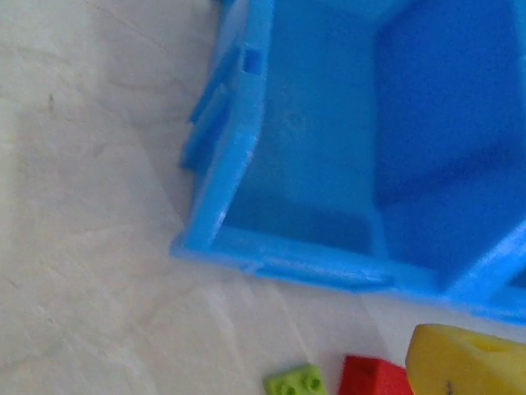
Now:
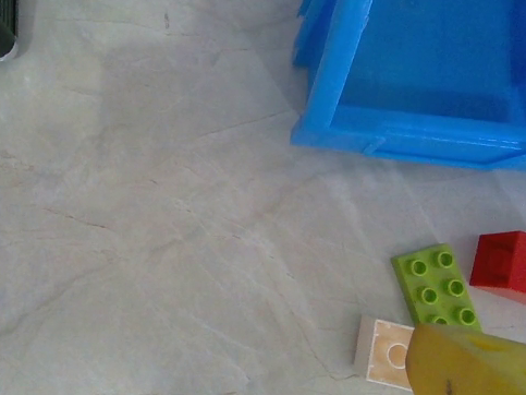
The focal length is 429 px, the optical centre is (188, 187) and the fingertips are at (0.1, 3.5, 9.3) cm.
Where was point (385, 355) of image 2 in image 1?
out of view
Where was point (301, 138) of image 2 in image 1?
[180, 252]
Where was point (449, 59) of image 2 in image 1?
[325, 179]
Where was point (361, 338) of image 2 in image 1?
out of view
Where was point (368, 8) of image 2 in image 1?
[252, 143]
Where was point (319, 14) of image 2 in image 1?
[207, 131]
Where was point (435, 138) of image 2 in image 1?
[309, 264]
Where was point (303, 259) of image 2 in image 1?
[173, 379]
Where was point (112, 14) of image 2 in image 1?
out of view
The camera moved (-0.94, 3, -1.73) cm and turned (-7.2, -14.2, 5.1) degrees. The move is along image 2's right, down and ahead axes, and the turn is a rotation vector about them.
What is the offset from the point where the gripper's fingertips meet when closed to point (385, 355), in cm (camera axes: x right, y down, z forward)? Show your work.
In image 1: out of view, so can't triangulate
Depth ~ 22.2 cm
Right of the camera = (x - centre x) * depth / focal length = (385 - 188) * 22.2 / 429 = 10.2 cm
Down from the camera = (y - centre y) * depth / focal length = (355 - 187) * 22.2 / 429 = 8.7 cm
From the fingertips = (right, down, depth) - fingertips = (10.2, 8.7, 22.2) - (0.1, 3.5, 9.3) = (10.1, 5.2, 12.9) cm
Would closing now pinch that exact spot? no
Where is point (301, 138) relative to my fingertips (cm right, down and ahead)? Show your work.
In image 1: (180, 252)
Lens distortion: small
With the camera's turn undone = (180, 252) rotated by (7.2, 14.2, -5.1) degrees = (291, 194)
Disparity in y = 194 - 138 = 56 px
Pixels from centre = 194 - 187 = 7 px
Depth = (focal length * move down - pixels from centre * move ahead) / disparity = (429 * 3 - 7 * (-1.73)) / 56 = (1287 - (-12.11)) / 56 = 1299.11 / 56 = 23.2 cm
Right of the camera = (x - centre x) * depth / focal length = (301 - 188) * 23.2 / 429 = 6.1 cm
Down from the camera = (y - centre y) * depth / focal length = (138 - 187) * 23.2 / 429 = -2.6 cm
From the fingertips = (right, down, depth) - fingertips = (6.1, -2.6, 23.2) - (0.1, 3.5, 9.3) = (6.0, -6.1, 13.9) cm
Would closing now pinch that exact spot? no
